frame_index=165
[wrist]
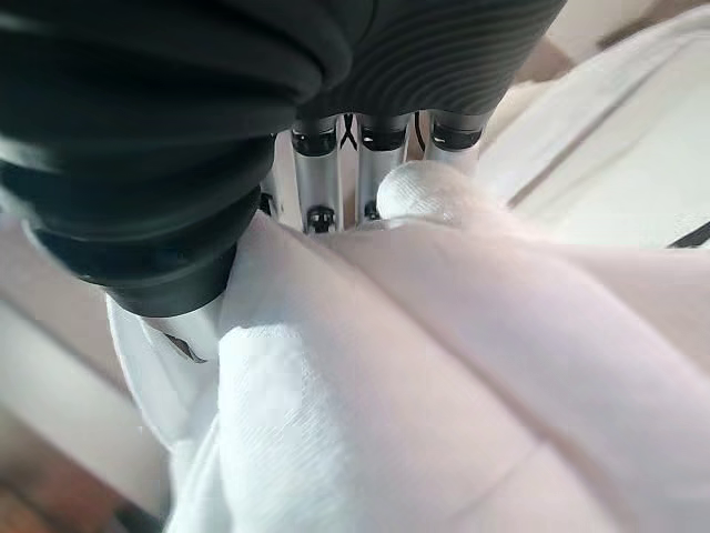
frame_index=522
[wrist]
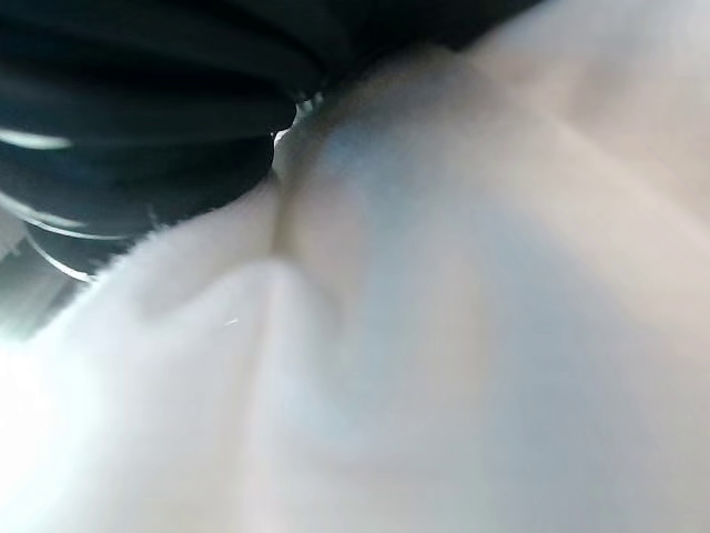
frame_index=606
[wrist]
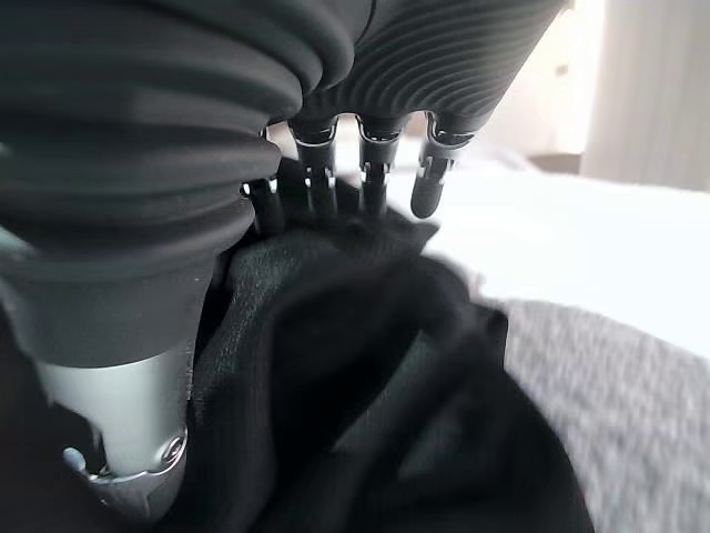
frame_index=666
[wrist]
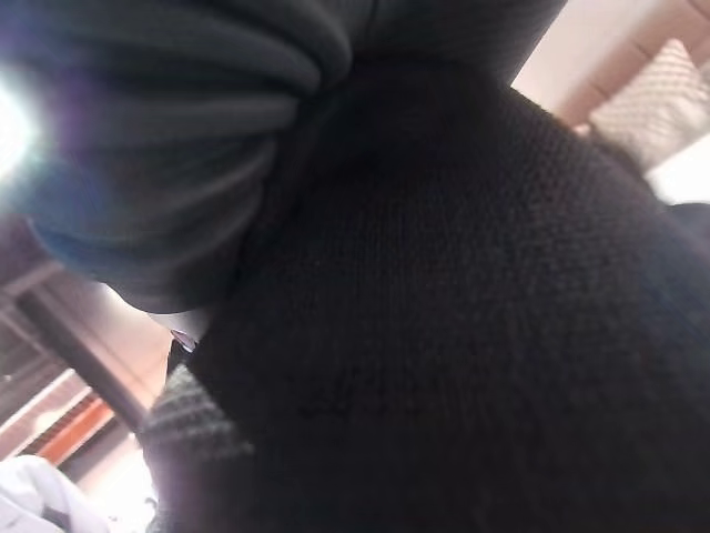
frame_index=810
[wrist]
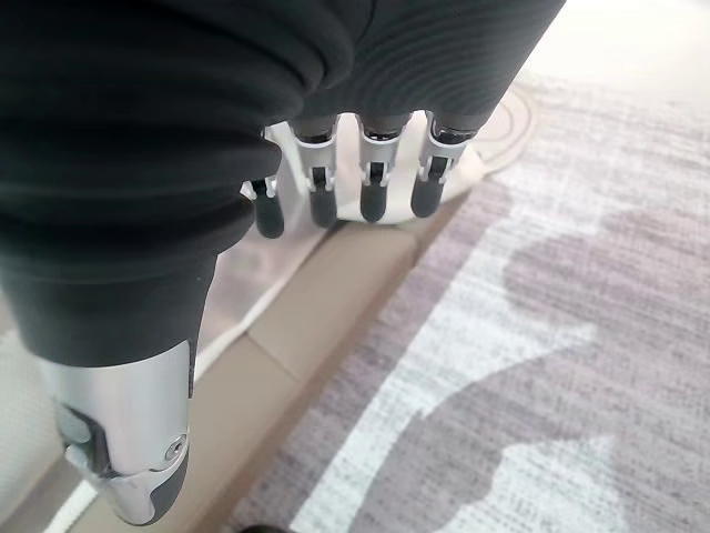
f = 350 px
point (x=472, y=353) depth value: 0.576 m
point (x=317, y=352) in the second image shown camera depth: 0.064 m
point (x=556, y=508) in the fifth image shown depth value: 0.456 m
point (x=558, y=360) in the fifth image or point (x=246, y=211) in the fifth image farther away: Point (x=558, y=360) in the fifth image
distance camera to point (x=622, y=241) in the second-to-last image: 0.055 m
